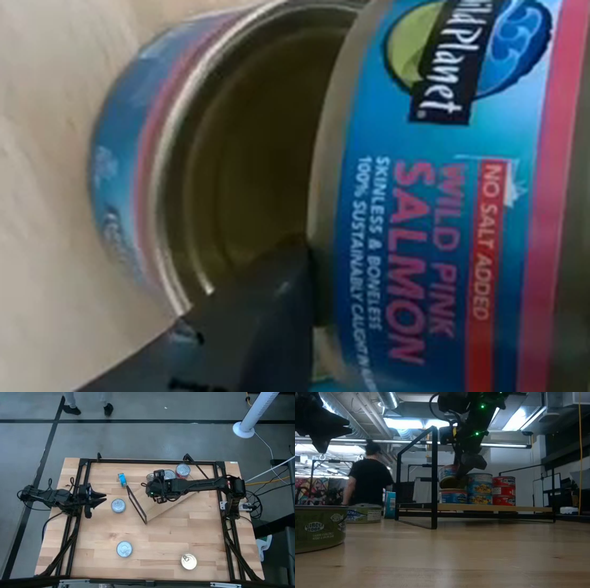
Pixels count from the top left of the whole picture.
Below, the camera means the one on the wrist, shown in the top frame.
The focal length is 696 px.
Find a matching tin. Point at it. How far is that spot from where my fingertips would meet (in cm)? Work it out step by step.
Where the fingertips would meet: pixel (440, 269), depth ~ 10.9 cm
Matching tin: pixel (196, 176), depth ~ 13.1 cm
Ahead = object depth - fingertip depth = 13.1 - 10.9 = 2.2 cm
Right of the fingertips ~ -4.4 cm
Down from the fingertips ~ -1.4 cm
Distance = sqrt(ahead**2 + right**2 + down**2) = sqrt(2.2**2 + (-4.4)**2 + (-1.4)**2) = 5.1 cm
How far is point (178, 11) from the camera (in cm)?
17.0
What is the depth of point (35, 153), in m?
0.152
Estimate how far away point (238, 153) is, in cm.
13.4
